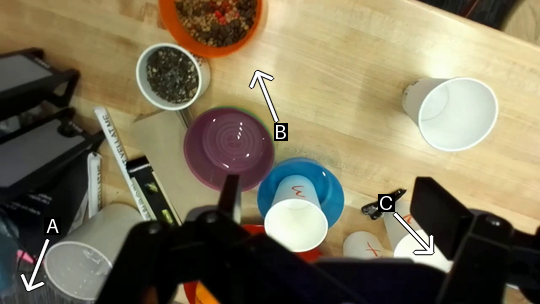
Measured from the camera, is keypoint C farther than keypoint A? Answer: nope
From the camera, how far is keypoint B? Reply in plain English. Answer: As far as I can tell, keypoint B is 0.418 metres from the camera.
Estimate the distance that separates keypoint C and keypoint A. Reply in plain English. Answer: The distance from keypoint C to keypoint A is 1.986 metres.
